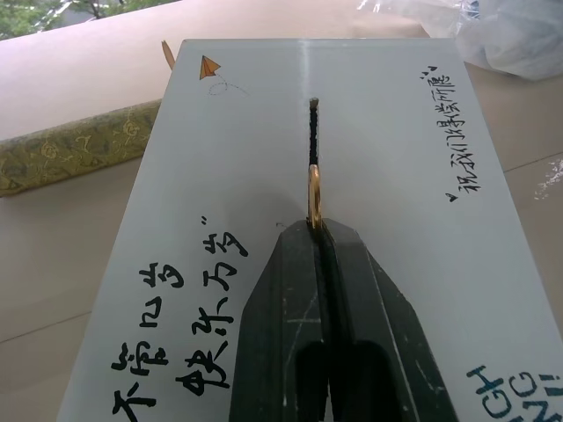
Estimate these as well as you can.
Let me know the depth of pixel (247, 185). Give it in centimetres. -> 11.7 centimetres.
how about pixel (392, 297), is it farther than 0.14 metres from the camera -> No.
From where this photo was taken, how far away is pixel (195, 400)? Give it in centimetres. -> 8.5 centimetres.
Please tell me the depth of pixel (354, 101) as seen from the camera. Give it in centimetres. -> 13.6 centimetres.
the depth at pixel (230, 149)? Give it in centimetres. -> 12.5 centimetres.
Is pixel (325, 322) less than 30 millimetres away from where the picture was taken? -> No.
